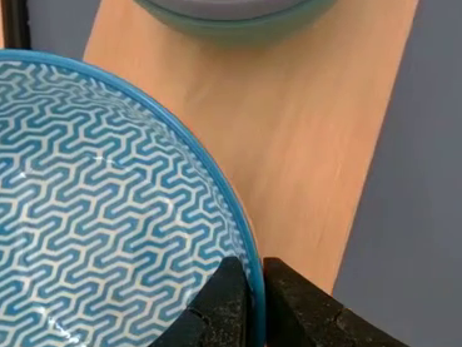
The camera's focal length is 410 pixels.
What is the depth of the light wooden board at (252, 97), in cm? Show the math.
True span ≈ 19.3 cm
Edges: (88, 48), (377, 135)
Span in pixels = √((377 - 88)² + (135 - 48)²) = 302 px
Distance from the camera = focal length · true span / span in pixels = 410 · 19.3 / 302 = 26.2 cm
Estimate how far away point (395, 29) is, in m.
0.243
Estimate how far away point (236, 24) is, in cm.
18.6
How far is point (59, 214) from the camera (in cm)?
14.3
